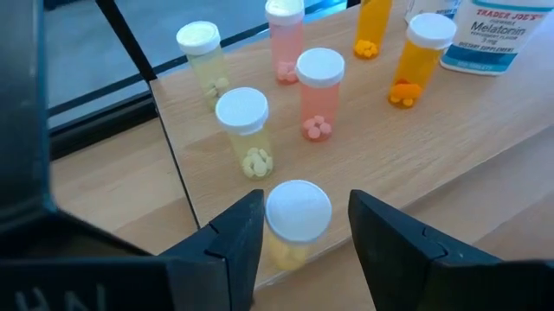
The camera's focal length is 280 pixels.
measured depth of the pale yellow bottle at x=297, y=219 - 111 millimeters
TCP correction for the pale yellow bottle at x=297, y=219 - 3 millimeters to the left / 5 millimeters down
